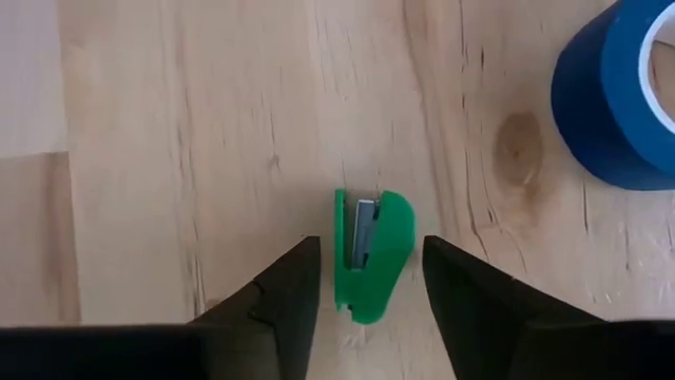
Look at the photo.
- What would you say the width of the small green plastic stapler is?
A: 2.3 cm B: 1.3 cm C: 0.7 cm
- A
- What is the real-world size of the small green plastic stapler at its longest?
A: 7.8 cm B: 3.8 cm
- B
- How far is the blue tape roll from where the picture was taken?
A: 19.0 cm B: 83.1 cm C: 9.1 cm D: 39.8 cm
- C
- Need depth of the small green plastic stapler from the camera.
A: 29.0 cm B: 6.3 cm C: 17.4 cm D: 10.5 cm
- D
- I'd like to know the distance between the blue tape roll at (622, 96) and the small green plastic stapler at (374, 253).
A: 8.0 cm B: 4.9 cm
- A
